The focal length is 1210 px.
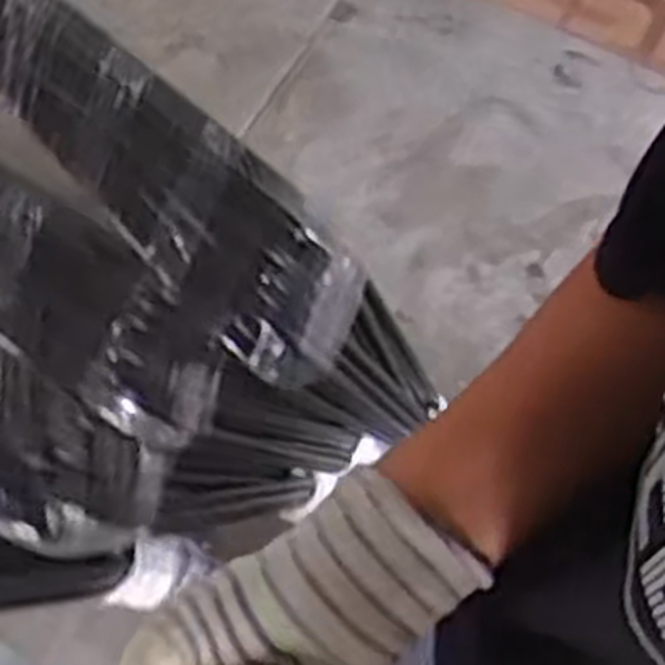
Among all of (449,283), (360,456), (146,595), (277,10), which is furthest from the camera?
(277,10)

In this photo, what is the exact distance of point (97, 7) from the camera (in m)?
1.699

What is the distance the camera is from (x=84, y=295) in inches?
25.66

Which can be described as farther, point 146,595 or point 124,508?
point 146,595

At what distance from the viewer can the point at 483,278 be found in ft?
4.886

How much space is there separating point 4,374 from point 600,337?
332 mm

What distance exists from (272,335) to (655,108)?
1.026 meters

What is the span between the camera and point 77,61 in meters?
0.660

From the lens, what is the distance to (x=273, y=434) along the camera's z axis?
3.049ft

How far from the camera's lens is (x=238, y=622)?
407 millimetres

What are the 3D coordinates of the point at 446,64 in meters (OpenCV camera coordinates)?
(0.152, -0.358, 1.594)

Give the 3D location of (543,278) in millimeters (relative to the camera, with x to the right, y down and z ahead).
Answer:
(258, -66, 1470)

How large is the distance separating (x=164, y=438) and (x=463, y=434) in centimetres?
26.9

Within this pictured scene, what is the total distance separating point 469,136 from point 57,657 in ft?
2.604

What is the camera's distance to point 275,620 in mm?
409

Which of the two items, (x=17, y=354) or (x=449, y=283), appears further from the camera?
(x=449, y=283)

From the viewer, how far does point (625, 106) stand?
5.066 feet

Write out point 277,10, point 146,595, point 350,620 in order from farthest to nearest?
point 277,10, point 146,595, point 350,620

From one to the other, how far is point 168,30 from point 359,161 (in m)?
0.339

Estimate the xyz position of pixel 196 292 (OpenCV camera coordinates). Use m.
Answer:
(-0.071, -0.022, 0.643)

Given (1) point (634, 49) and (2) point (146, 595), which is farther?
(1) point (634, 49)

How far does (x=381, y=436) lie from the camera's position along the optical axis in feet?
3.531

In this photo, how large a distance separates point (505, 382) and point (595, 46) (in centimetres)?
125.3
